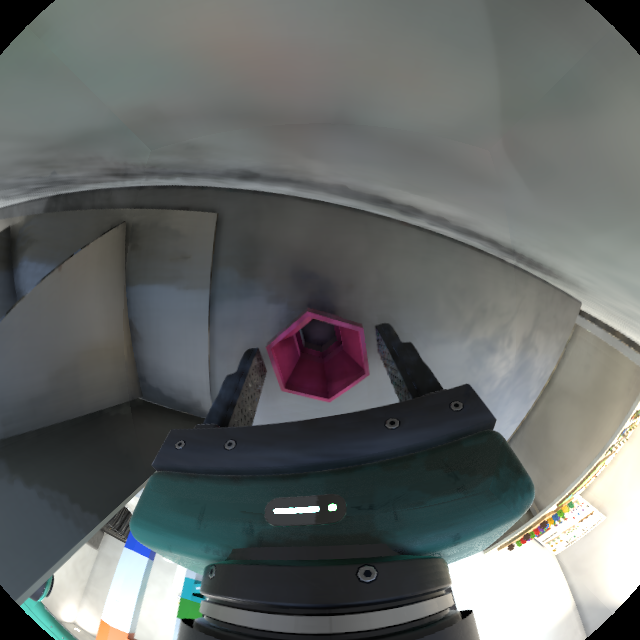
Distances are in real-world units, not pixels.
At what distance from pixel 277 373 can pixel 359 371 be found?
52mm

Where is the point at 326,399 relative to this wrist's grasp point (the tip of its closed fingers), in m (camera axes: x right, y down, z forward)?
(0.005, 0.033, -0.005)

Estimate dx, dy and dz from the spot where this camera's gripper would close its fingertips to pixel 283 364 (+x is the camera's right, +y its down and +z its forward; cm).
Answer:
(-2.3, 0.9, -0.6)

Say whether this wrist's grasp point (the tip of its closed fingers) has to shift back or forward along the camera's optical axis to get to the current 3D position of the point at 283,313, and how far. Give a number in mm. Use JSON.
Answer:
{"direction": "forward", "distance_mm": 19}

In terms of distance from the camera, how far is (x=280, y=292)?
6.94 inches

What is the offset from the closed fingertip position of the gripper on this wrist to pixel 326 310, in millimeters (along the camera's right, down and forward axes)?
(6, -26, 19)

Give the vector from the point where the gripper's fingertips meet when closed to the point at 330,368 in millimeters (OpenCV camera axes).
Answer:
(8, 14, 8)

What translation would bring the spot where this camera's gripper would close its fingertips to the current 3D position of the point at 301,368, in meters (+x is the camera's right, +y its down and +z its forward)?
(-0.012, 0.014, 0.006)

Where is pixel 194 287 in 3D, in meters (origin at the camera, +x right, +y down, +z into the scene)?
(-0.093, -0.024, 0.169)

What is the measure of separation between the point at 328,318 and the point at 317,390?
55 mm

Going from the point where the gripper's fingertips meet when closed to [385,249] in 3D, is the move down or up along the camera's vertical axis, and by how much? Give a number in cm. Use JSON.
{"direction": "up", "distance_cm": 6.9}

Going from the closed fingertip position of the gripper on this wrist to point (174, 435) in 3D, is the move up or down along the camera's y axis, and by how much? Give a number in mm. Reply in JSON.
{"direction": "down", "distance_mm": 23}

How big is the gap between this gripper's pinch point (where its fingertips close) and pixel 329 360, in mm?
17

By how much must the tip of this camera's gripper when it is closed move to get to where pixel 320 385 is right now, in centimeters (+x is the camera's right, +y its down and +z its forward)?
(0.1, 2.5, 0.2)

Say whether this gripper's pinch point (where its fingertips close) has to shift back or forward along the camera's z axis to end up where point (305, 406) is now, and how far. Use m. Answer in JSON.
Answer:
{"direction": "forward", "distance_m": 0.055}

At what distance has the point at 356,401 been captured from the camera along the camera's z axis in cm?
21.8

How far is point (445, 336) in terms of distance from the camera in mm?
194

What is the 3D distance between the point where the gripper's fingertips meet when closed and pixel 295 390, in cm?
3.1

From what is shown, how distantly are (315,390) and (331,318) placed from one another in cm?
5.5

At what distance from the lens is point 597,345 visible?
83.5 centimetres
